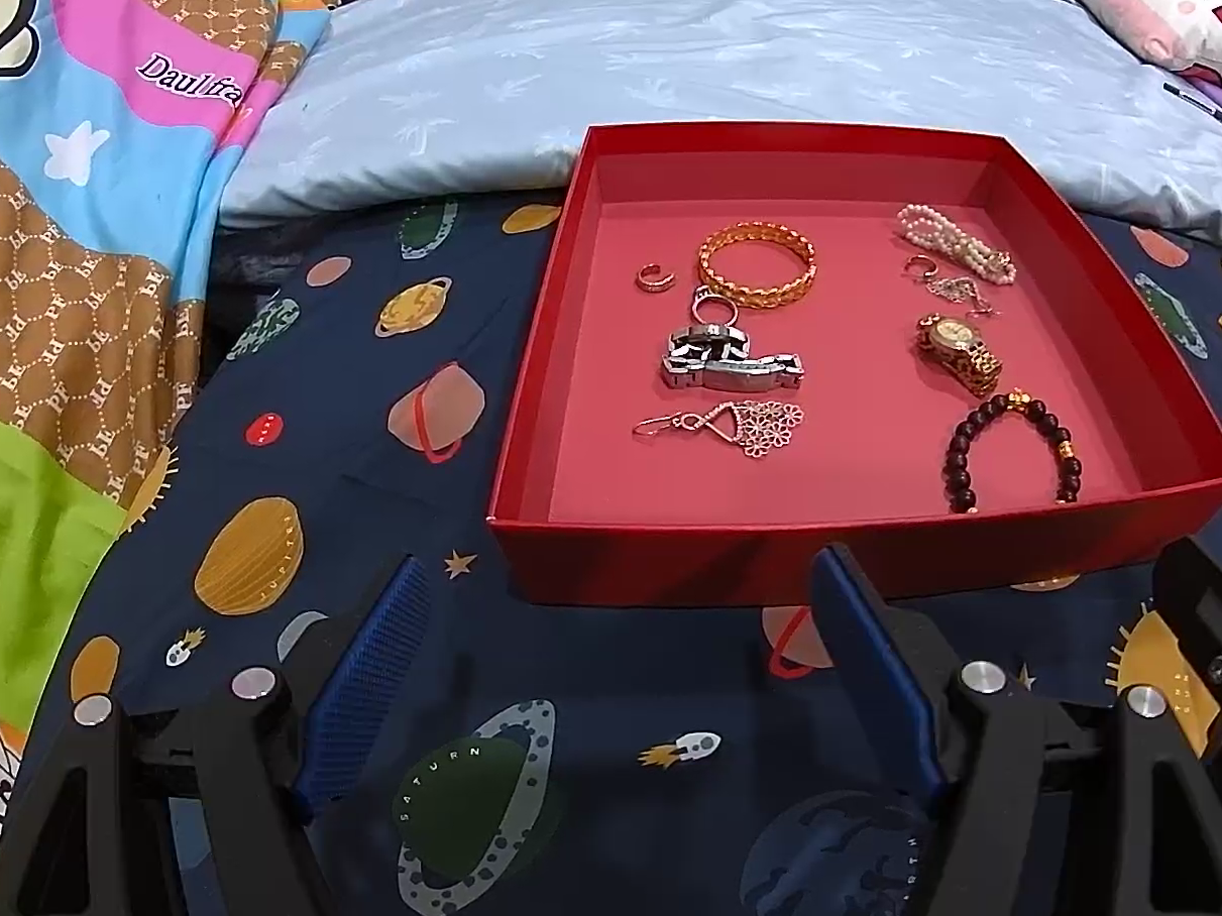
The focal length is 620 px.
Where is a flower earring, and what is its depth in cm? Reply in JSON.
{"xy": [741, 427], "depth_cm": 22.3}
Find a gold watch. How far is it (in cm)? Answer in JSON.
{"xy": [957, 350], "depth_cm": 22.2}
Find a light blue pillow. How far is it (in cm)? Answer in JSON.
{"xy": [714, 34], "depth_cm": 46.0}
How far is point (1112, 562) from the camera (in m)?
0.155
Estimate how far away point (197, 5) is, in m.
0.415
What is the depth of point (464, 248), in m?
0.331
